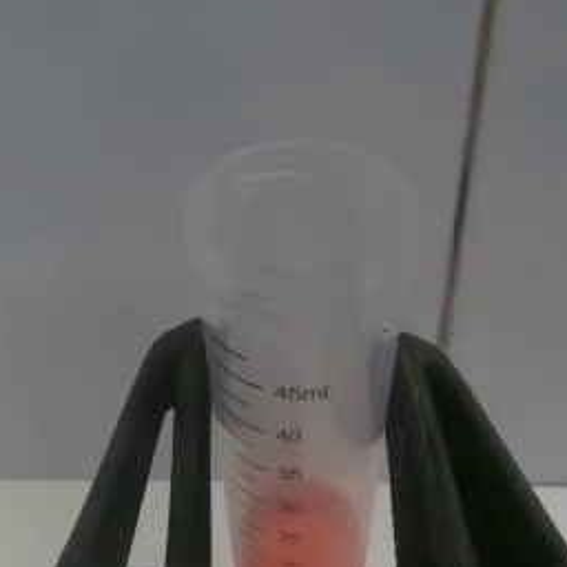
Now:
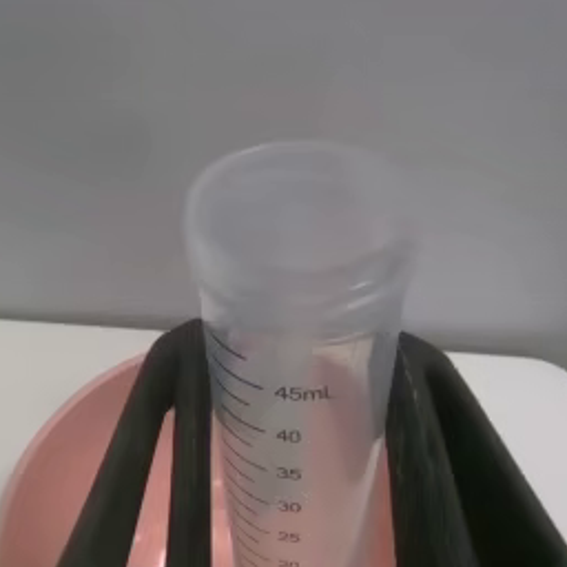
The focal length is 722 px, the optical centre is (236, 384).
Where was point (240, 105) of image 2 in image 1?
out of view
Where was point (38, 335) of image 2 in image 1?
out of view
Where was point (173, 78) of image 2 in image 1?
out of view
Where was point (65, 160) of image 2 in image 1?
out of view
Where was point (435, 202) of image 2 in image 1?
out of view
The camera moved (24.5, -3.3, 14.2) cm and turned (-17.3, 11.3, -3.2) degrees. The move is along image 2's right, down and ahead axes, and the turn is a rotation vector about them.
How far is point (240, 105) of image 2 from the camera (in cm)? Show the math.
In image 1: out of view, so can't triangulate
Estimated depth: about 23.0 cm
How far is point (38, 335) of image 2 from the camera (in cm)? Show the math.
In image 1: out of view, so can't triangulate
Estimated depth: about 31.7 cm
